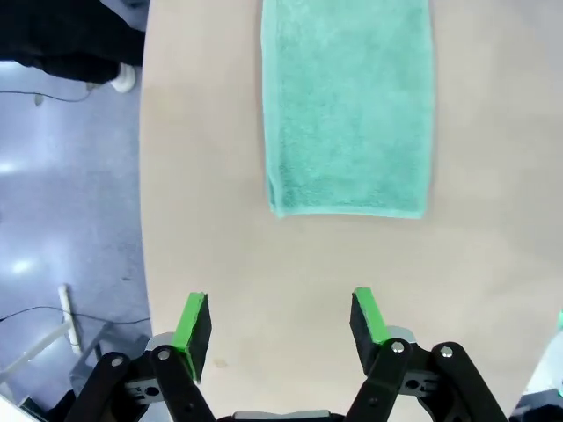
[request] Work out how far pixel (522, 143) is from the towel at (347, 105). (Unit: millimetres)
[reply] 212
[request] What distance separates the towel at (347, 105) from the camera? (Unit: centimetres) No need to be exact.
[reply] 30
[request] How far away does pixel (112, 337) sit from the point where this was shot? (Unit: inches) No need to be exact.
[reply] 59
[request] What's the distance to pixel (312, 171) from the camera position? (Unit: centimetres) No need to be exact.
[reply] 32
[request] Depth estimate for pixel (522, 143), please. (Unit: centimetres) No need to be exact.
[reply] 28
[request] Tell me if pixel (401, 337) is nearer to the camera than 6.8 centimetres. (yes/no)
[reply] no
